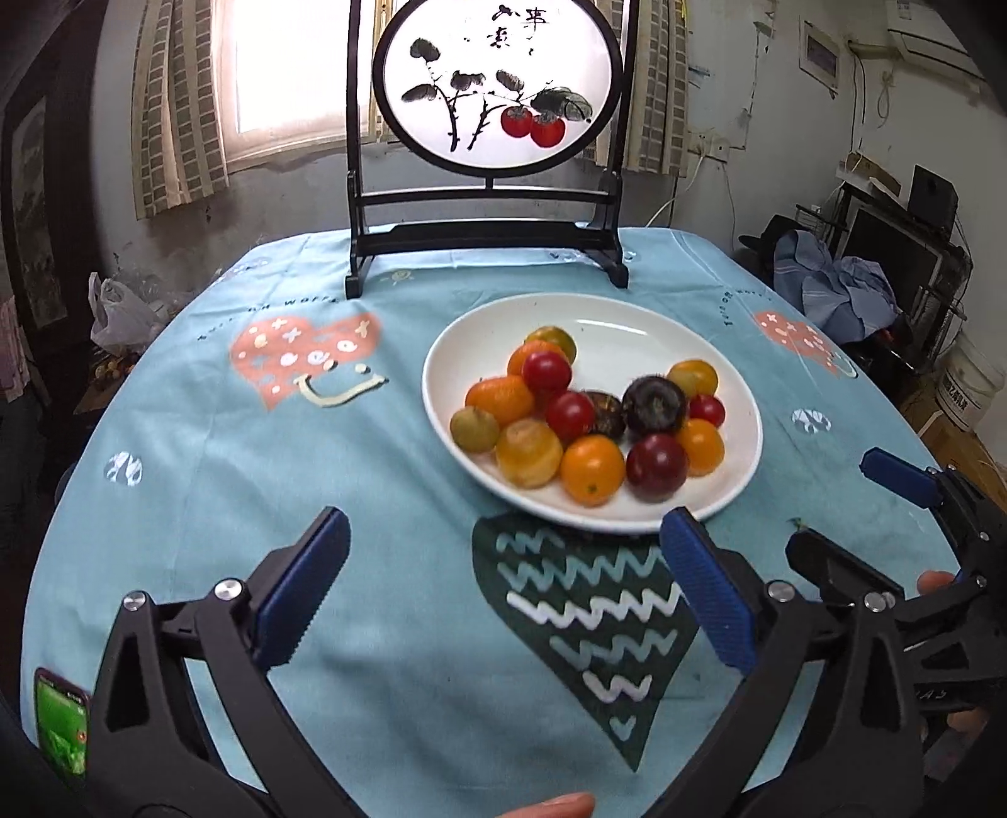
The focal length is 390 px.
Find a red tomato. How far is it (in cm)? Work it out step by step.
Position in the image: (571, 410)
Endpoints: (550, 426), (592, 403)
Apparent size = √((592 − 550)² + (426 − 403)²) = 48 px
Real size ≈ 2.8 cm
Distance = focal length × real size ÷ apparent size = 390 × 2.8 ÷ 48 = 22.8 cm
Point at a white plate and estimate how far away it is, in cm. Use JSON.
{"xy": [624, 341], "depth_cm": 35.4}
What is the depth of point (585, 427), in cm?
22.2
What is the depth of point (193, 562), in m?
0.164
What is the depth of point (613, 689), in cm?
14.3
